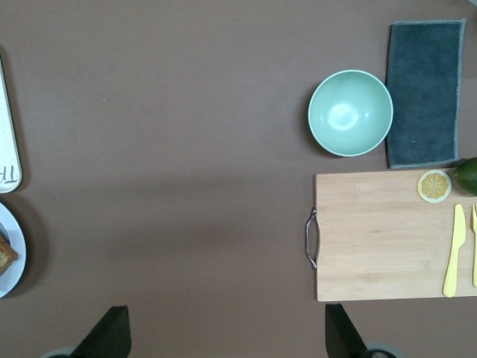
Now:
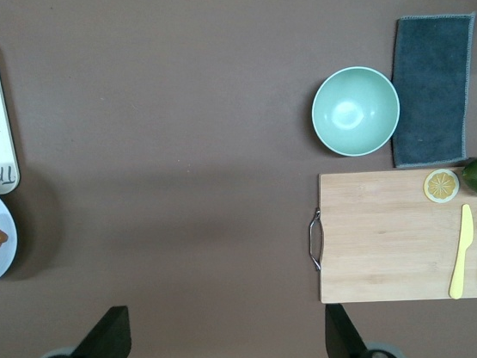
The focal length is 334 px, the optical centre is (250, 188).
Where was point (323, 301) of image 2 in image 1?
[319, 299]
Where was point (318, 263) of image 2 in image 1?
[314, 262]
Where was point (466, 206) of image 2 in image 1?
[458, 205]
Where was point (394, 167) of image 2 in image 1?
[388, 167]
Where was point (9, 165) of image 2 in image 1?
[12, 165]
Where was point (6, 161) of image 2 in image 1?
[9, 160]
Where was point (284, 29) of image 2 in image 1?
[282, 34]
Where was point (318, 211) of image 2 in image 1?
[314, 210]
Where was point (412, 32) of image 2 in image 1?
[405, 37]
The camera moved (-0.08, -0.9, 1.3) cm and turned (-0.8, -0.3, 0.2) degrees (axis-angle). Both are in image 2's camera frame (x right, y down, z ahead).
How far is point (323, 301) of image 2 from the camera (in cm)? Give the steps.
In image 1: (319, 299)
Lens distortion: small
With the camera's turn undone = (319, 299) rotated by (0.8, 0.3, -0.2) degrees = (321, 294)
Disparity in y = 294 - 301 = -7 px, too small to triangulate
Estimated depth: about 60.3 cm
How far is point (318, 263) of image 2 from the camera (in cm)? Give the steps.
In image 1: (314, 262)
Lens distortion: small
With the camera's turn undone = (314, 262) rotated by (0.8, 0.3, -0.2) degrees = (316, 257)
Disparity in y = 257 - 263 = -6 px, too small to triangulate
Estimated depth: about 59.5 cm
